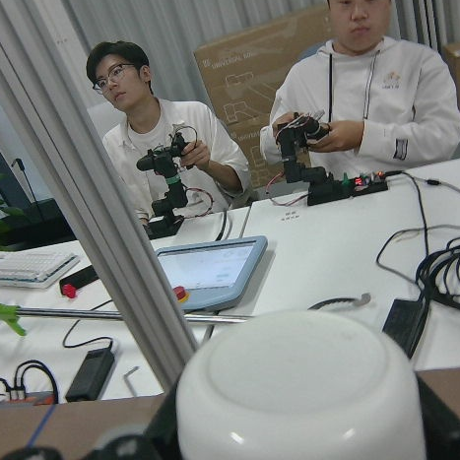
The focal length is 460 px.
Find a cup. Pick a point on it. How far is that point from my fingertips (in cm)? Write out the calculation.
Where the fingertips would meet: pixel (295, 388), depth ~ 16.0 cm
Cup: pixel (298, 391), depth ~ 11.6 cm
Ahead = object depth - fingertip depth = 11.6 - 16.0 = -4.4 cm
Right of the fingertips ~ -0.2 cm
Down from the fingertips ~ -1.5 cm
Straight-line distance = sqrt(ahead**2 + right**2 + down**2) = sqrt((-4.4)**2 + (-0.2)**2 + (-1.5)**2) = 4.7 cm
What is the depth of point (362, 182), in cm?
111.7
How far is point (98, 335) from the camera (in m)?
0.923
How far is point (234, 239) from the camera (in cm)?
102.3
